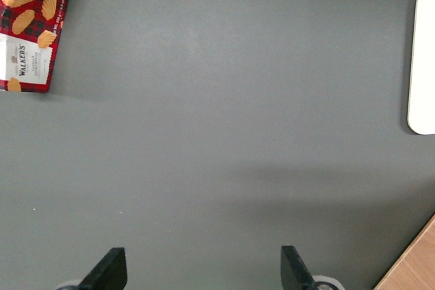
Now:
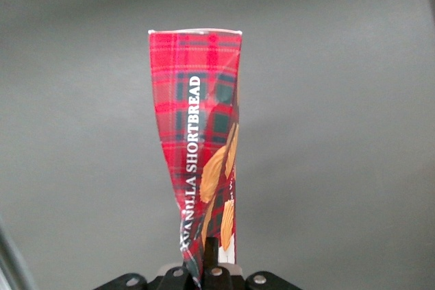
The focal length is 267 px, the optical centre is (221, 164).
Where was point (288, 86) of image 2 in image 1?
[224, 71]
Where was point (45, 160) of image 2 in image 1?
out of view
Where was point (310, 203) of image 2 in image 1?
[215, 193]
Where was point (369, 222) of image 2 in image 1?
[268, 233]
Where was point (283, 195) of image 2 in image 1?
[190, 175]
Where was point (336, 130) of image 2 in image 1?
[261, 131]
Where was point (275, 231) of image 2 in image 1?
[174, 206]
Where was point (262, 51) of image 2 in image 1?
[208, 26]
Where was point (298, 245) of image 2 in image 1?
[192, 228]
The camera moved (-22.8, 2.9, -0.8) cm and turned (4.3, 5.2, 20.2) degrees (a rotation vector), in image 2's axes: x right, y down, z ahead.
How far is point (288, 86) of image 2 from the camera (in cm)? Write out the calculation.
Match in image 1: (224, 71)
Lens distortion: small
Corrected for the turn = (224, 71) rotated by (-4.3, -5.2, -20.2) degrees = (172, 101)
Shift in x = 172 - 288 = -116 px
Pixels from centre = 172 - 221 = -49 px
Depth = (focal length * move right - pixels from centre * move ahead) / shift = (267 * (-22.8) - (-49) * (-0.8)) / (-116) = (-6087.6 - 39.2) / (-116) = -6126.8 / (-116) = 52.8 cm
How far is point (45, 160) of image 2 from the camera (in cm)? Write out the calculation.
Match in image 1: out of view, so can't triangulate
Estimated depth ≈ 51.0 cm
